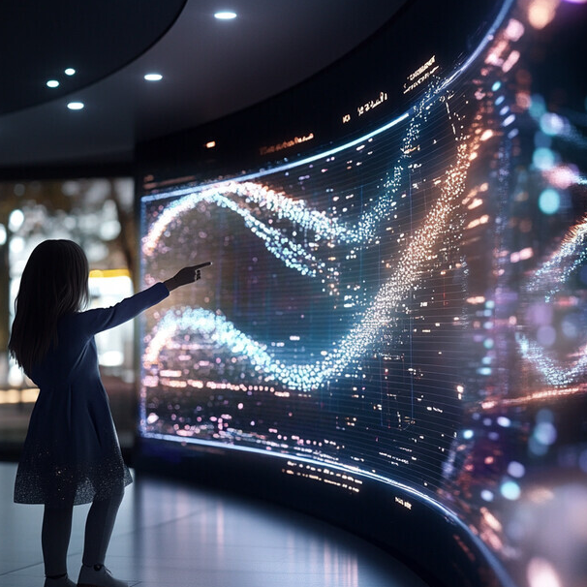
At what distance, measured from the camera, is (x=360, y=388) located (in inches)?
180

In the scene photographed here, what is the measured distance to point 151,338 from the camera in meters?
7.12

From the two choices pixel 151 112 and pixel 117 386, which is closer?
pixel 151 112

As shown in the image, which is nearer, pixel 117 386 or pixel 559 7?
pixel 559 7

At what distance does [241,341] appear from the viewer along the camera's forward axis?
6.04m

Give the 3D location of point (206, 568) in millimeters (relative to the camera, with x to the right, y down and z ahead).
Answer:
(-381, 1207, 4016)

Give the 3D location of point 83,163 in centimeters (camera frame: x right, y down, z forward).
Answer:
(-193, -120, 846)

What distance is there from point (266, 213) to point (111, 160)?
308 cm

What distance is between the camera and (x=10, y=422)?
8.62m

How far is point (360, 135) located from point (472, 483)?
219cm

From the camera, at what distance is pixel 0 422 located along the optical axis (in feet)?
28.3

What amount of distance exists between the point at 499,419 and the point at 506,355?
20 cm

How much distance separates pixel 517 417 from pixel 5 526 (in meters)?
3.59

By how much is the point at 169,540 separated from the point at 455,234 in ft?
7.60

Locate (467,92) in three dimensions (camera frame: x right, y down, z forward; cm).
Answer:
(60, -69, 317)

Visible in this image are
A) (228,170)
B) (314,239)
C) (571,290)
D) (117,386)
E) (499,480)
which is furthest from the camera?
(117,386)

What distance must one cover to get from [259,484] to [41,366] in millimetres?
2620

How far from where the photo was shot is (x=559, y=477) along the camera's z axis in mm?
2014

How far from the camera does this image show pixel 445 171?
345 cm

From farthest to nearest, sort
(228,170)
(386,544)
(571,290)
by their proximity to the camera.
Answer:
(228,170), (386,544), (571,290)

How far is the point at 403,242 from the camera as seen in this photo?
158 inches

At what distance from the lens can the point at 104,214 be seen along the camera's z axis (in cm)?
840

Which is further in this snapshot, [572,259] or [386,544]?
[386,544]
